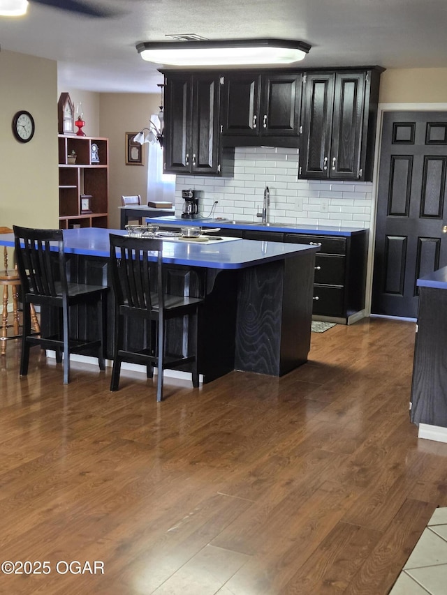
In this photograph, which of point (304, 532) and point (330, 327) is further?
point (330, 327)

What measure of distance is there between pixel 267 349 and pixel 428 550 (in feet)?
7.86

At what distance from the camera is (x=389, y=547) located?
267 cm

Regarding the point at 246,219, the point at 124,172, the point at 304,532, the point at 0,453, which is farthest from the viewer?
the point at 124,172

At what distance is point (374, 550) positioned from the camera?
2645mm

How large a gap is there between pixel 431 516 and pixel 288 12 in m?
3.20

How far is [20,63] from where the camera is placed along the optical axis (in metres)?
6.71

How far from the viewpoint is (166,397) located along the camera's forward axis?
4.40 m

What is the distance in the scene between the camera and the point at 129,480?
3.17 m

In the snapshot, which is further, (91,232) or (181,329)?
(91,232)

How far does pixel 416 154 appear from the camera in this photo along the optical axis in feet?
22.6

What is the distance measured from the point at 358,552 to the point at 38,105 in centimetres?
570

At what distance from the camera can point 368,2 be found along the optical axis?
13.8ft

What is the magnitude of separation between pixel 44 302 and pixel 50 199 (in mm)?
2937

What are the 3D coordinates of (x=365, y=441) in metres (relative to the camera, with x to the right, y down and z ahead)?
(0.75, 0.76, 3.79)

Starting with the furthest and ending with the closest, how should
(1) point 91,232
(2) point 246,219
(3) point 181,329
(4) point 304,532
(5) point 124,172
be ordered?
1. (5) point 124,172
2. (2) point 246,219
3. (1) point 91,232
4. (3) point 181,329
5. (4) point 304,532

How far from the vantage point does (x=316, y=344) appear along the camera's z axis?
5.98 m

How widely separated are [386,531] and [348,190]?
4.80m

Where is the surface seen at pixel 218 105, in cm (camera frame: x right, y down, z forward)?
(-5, -194, 723)

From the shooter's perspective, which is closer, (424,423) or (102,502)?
(102,502)

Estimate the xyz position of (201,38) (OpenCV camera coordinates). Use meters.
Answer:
(-0.17, -2.01, 5.54)

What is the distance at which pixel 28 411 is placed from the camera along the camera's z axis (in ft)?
13.3

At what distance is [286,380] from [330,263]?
2.10 metres
